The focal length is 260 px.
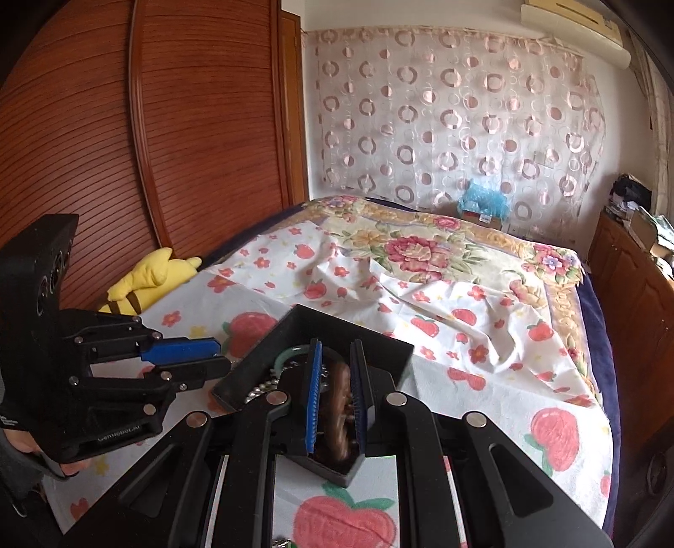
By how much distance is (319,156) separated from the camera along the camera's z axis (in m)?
2.082

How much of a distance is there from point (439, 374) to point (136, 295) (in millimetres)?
676

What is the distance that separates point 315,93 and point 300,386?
2.327 meters

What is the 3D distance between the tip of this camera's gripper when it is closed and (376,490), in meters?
0.137

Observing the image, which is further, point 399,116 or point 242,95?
point 399,116

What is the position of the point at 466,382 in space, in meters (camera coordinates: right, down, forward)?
(0.137, 0.104, 0.235)

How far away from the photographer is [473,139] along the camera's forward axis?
1.425 m

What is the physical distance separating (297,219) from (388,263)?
1.557 feet

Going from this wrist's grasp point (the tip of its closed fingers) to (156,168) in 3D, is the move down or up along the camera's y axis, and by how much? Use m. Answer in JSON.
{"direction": "up", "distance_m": 0.422}

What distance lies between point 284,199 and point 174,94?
80.9 centimetres

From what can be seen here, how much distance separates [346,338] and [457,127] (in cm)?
185.3

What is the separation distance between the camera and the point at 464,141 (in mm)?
1468

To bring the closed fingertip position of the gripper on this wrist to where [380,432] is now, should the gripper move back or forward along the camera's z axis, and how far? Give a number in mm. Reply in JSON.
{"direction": "back", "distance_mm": 59}

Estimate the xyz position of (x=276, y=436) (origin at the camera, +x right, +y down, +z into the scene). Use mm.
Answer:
(-18, 46, 68)

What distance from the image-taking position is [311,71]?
162.2cm

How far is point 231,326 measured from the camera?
322 mm

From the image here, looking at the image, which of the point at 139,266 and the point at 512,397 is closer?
the point at 512,397

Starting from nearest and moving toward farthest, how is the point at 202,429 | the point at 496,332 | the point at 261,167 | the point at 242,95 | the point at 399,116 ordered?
the point at 202,429 → the point at 496,332 → the point at 242,95 → the point at 261,167 → the point at 399,116

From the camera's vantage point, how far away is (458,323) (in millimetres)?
626

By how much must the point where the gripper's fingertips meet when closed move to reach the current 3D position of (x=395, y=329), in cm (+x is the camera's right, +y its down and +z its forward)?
(12.3, 5.6, 39.6)

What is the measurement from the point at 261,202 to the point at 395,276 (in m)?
0.733

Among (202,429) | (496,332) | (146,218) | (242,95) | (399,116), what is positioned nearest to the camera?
(202,429)

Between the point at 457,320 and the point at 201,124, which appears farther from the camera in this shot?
the point at 201,124

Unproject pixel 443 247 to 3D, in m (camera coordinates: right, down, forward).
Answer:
(0.452, -0.154, 1.021)

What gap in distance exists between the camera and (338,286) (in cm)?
74.1

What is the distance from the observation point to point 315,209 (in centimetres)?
124.8

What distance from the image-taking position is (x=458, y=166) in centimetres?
159.5
